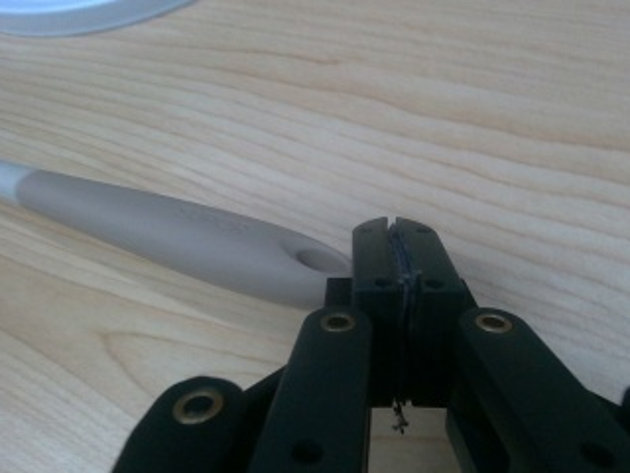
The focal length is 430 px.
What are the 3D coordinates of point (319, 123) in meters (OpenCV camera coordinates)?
(0.002, -0.042, 0.159)

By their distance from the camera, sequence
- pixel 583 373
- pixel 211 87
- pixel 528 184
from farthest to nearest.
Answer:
pixel 211 87 → pixel 528 184 → pixel 583 373

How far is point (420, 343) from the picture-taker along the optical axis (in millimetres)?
75

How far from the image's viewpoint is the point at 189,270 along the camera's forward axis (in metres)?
0.123

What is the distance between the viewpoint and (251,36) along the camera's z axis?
0.193 m

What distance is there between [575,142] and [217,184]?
4.82 inches

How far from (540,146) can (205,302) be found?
11.8 centimetres

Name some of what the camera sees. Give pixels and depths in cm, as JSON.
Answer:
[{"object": "spatula handle", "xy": [188, 241], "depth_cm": 10.5}]

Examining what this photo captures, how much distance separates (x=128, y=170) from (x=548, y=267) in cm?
14.6

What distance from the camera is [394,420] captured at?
86mm

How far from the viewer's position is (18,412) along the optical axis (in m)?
0.123

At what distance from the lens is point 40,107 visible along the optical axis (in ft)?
0.629

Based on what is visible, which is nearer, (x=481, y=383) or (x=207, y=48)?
(x=481, y=383)

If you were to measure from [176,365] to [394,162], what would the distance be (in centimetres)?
9.2

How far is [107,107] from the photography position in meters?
0.184

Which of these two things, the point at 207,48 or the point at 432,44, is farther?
the point at 207,48

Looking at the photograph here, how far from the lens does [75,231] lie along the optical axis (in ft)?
0.500

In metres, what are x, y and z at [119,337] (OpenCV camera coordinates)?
(-0.057, 0.030, 0.129)
